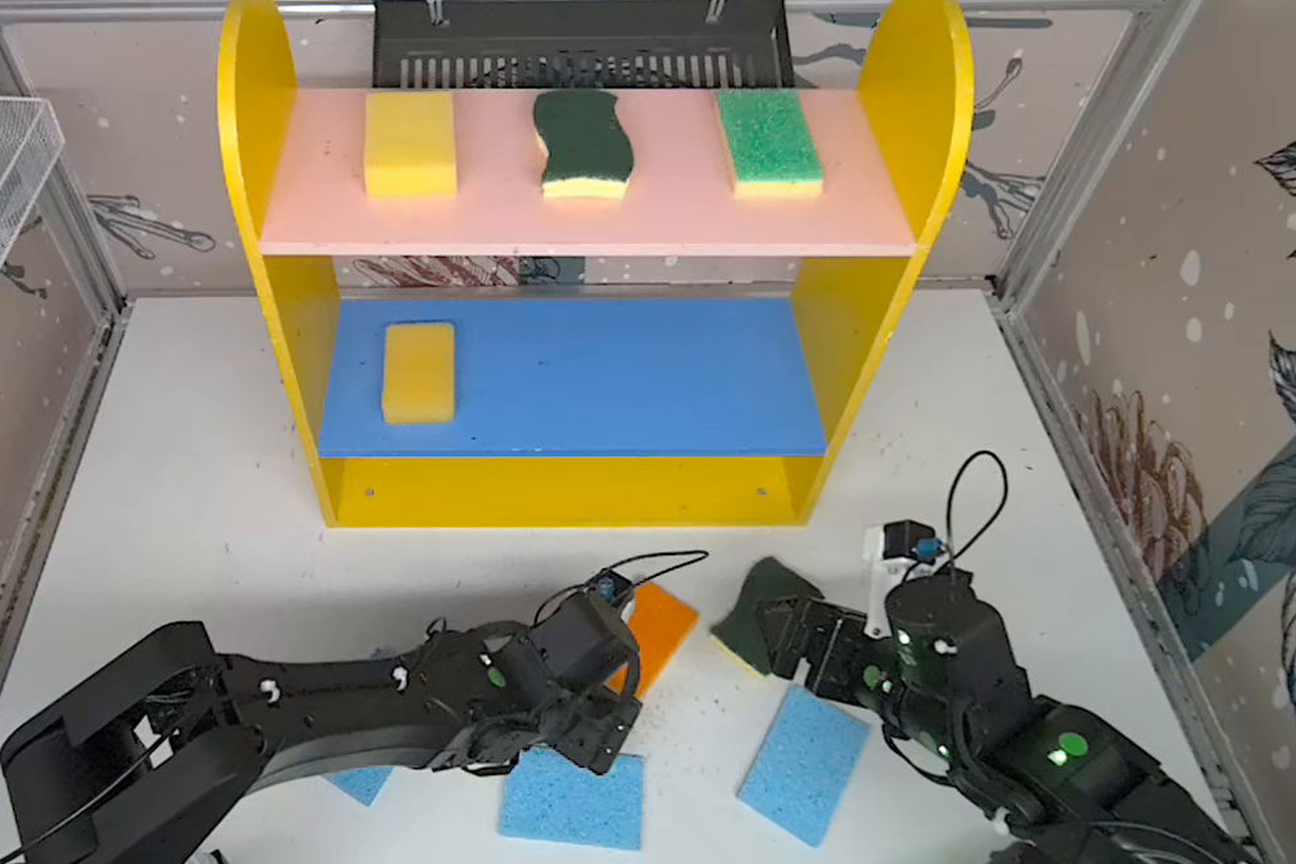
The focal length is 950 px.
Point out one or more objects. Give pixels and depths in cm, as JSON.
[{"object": "yellow orange-tinted sponge", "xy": [417, 357], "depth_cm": 94.6}]
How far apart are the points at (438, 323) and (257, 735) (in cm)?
56.5
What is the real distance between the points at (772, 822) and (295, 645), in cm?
45.5
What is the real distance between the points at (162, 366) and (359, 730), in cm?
75.7
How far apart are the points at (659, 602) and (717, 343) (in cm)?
27.1
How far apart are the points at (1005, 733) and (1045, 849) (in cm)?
6.6
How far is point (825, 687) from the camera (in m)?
0.710
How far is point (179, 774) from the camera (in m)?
0.441
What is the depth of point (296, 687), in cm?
51.2
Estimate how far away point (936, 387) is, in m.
1.142
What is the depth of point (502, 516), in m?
1.003
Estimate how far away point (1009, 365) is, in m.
1.155
